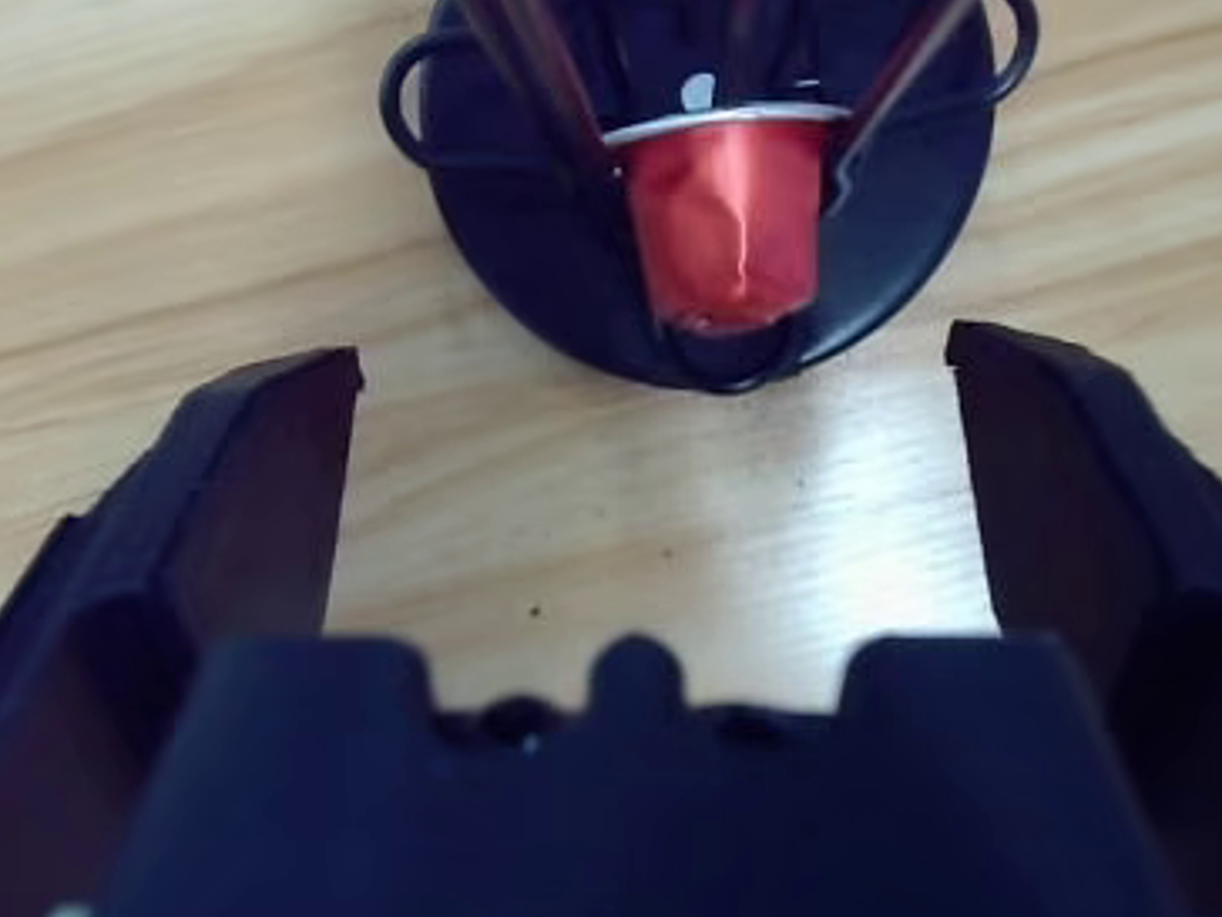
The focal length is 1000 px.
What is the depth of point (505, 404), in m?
0.203
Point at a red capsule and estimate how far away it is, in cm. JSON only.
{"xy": [723, 216], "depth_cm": 13.4}
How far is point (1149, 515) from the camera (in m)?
0.080
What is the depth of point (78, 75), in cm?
20.6
